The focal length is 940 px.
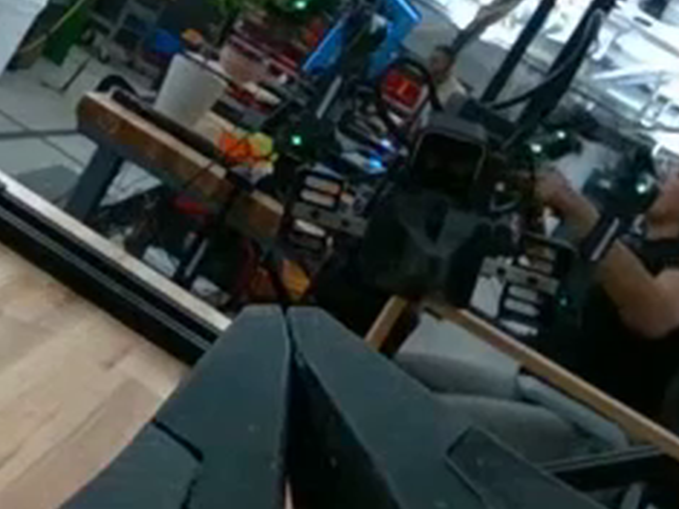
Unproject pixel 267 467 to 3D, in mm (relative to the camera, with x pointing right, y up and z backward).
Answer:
(-5, -15, -68)

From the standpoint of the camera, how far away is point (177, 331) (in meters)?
0.782

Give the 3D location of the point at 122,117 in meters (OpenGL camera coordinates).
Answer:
(-0.423, 0.267, -1.771)

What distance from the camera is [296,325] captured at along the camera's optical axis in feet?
0.331

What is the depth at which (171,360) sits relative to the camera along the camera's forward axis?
76.5 cm

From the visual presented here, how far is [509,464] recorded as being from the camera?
72 millimetres

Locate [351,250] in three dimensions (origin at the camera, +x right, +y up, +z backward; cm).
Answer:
(0.5, 0.4, -63.9)

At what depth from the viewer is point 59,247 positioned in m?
0.797

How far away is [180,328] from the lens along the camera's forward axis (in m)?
0.790

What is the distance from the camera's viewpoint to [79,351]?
0.675 m

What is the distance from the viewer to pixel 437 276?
1.908ft

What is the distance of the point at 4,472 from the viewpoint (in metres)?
0.483
